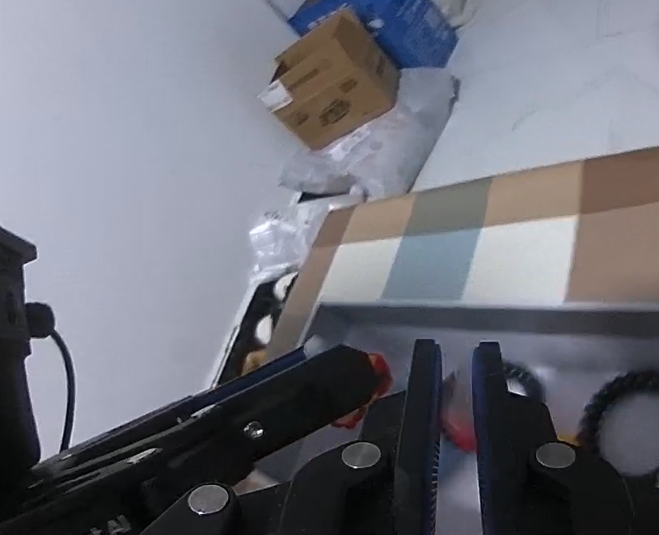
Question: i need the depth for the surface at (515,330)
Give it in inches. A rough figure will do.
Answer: 7 inches.

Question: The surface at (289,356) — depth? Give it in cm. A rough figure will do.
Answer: 18 centimeters.

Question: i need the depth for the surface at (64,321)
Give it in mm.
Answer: 922 millimeters.

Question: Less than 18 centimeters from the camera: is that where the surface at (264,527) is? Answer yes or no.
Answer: Yes.

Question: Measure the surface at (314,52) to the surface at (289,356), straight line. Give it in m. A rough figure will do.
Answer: 1.02 meters.

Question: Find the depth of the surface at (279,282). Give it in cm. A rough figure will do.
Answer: 118 centimeters.

